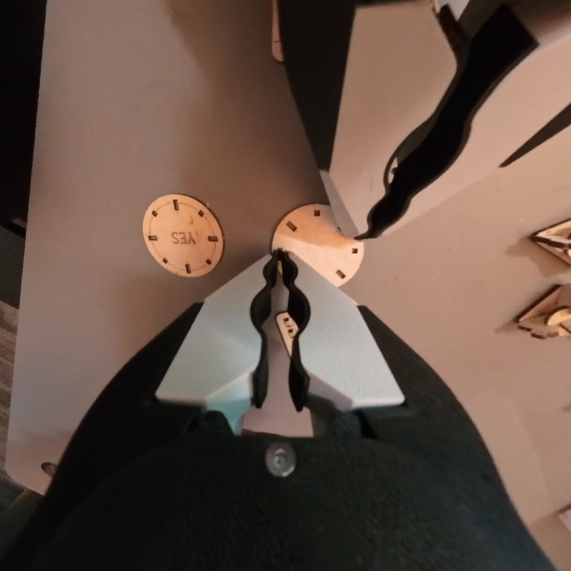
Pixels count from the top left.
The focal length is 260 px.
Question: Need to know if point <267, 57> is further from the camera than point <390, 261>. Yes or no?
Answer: No

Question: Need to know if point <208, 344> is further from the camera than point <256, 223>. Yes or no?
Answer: No

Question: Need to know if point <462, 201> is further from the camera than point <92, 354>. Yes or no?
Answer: No

